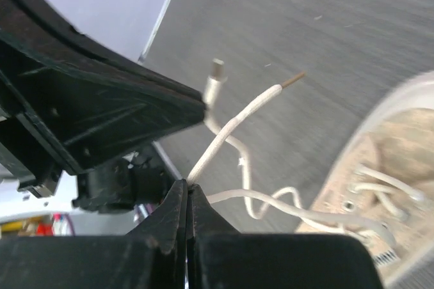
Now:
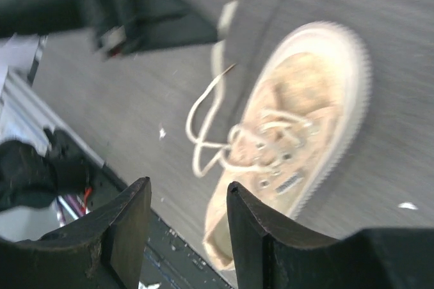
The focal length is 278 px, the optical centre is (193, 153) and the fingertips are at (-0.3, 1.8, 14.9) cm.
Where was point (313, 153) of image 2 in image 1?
[418, 231]
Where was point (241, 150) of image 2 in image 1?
[326, 206]
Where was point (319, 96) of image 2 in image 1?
out of view
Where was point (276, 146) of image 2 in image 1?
[370, 212]
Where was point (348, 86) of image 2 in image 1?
out of view
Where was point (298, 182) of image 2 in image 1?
[391, 262]
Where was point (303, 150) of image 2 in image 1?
[404, 225]
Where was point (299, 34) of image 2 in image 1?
[429, 84]
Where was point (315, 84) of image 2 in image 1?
out of view
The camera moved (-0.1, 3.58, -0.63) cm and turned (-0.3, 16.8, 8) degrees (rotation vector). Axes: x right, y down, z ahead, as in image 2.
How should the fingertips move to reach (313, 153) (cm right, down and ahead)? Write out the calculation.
In image 1: (418, 231)
Lens distortion: small
Corrected for the turn = (418, 231) rotated by (0.3, -16.8, -8) degrees = (313, 195)
Disparity in y = 195 - 153 = 42 px
Pixels from centre = 195 - 153 = 42 px
Depth = (focal length × move down - pixels from centre × move ahead) / disparity = (278 × 3.58 - 42 × (-0.63)) / 42 = (995.24 - (-26.46)) / 42 = 1021.7 / 42 = 24.3 cm
Right of the camera = (x - centre x) × depth / focal length = (313 - 193) × 24.3 / 278 = 10.5 cm
Down from the camera = (y - centre y) × depth / focal length = (153 - 153) × 24.3 / 278 = 0.0 cm
From the fingertips = (right, down, depth) - fingertips = (10.5, 0.0, 24.3) - (-0.3, 1.8, 14.9) = (10.8, -1.8, 9.4) cm
If I closed now, would that point be between the fingertips? no
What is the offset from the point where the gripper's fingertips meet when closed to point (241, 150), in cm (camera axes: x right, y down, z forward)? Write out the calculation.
In image 1: (326, 206)
Lens distortion: small
Corrected for the turn = (326, 206) rotated by (0.3, -16.8, -8) degrees = (241, 188)
Disparity in y = 188 - 150 = 38 px
Pixels from centre = 188 - 153 = 35 px
Depth = (focal length × move down - pixels from centre × move ahead) / disparity = (278 × 3.58 - 35 × (-0.63)) / 38 = (995.24 - (-22.05)) / 38 = 1017.29 / 38 = 26.8 cm
Right of the camera = (x - centre x) × depth / focal length = (241 - 193) × 26.8 / 278 = 4.6 cm
Down from the camera = (y - centre y) × depth / focal length = (150 - 153) × 26.8 / 278 = -0.3 cm
From the fingertips = (right, down, depth) - fingertips = (4.6, -0.3, 26.8) - (-0.3, 1.8, 14.9) = (4.9, -2.1, 11.9) cm
If I closed now, would that point be between the fingertips? no
